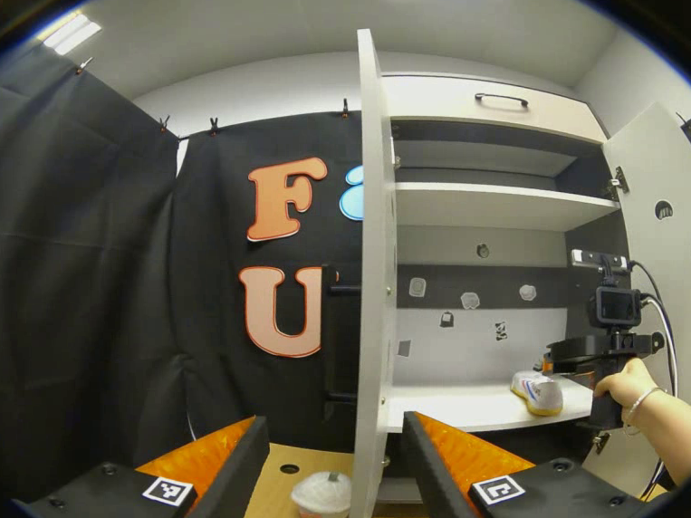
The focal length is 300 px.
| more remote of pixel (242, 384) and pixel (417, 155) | pixel (242, 384) |
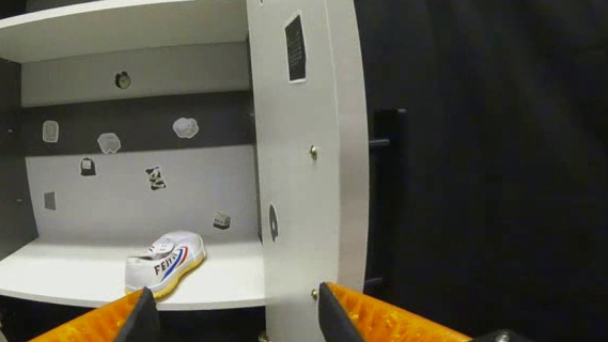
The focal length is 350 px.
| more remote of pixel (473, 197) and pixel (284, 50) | pixel (473, 197) |
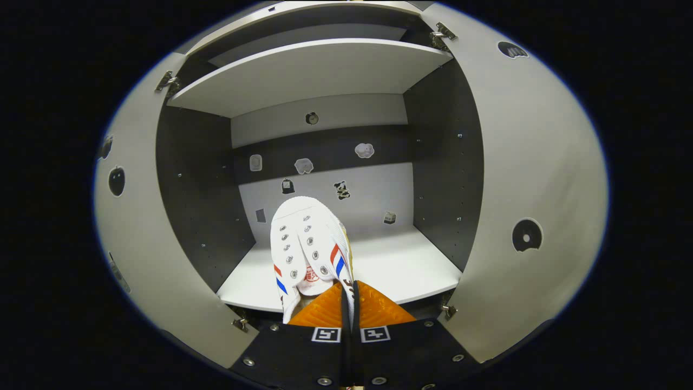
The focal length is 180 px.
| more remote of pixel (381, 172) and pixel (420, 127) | pixel (381, 172) |
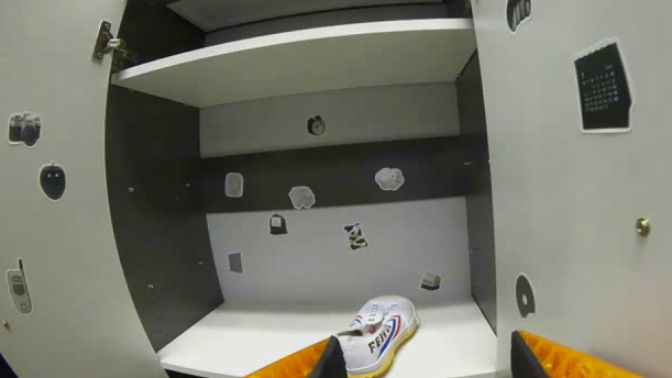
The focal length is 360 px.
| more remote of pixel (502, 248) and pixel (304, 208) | pixel (304, 208) |
